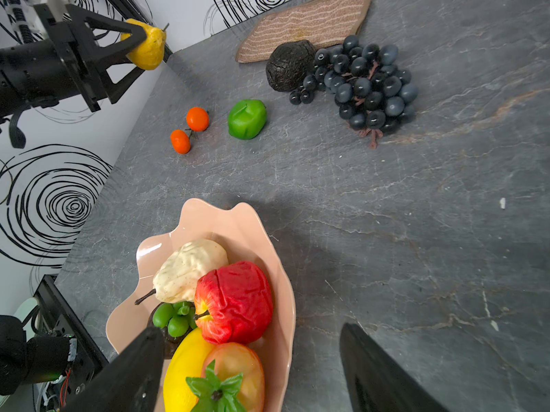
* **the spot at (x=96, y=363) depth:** 13.6 in.
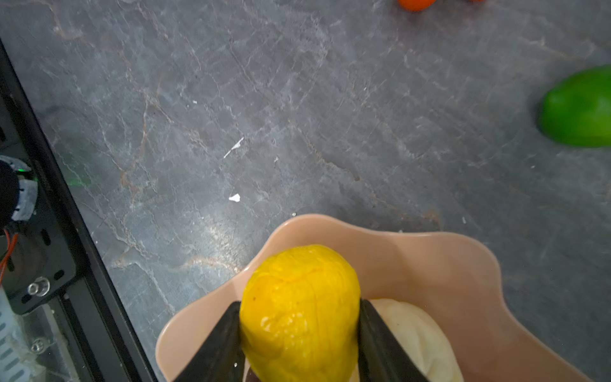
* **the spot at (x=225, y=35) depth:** 8.4 in.
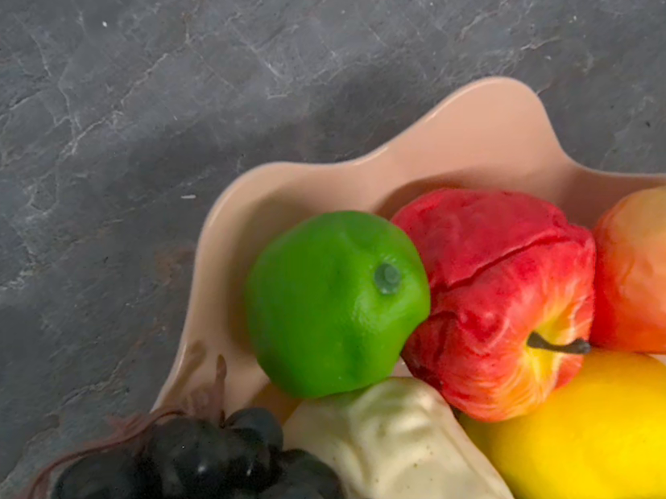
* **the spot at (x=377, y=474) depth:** 5.7 in.
